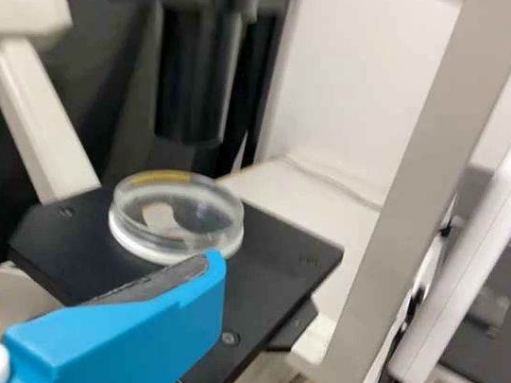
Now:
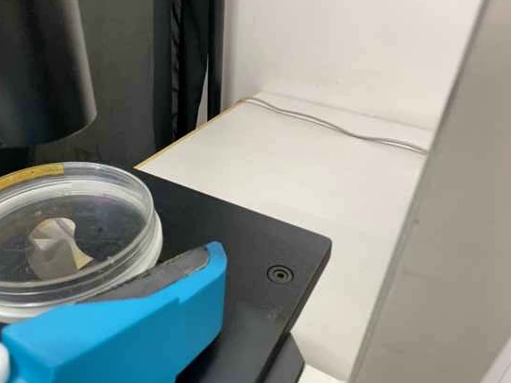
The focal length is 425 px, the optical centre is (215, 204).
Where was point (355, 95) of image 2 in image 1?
[372, 168]
